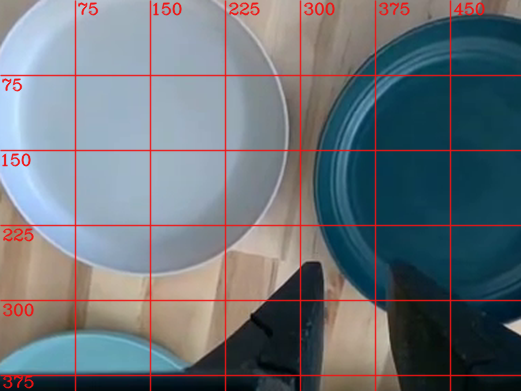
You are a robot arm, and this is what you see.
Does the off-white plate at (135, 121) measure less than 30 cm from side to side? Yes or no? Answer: Yes
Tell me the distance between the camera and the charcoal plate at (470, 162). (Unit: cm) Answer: Approximately 29.9 cm
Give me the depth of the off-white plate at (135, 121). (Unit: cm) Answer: Approximately 29.2 cm
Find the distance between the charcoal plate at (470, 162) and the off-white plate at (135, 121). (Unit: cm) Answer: Approximately 22.5 cm
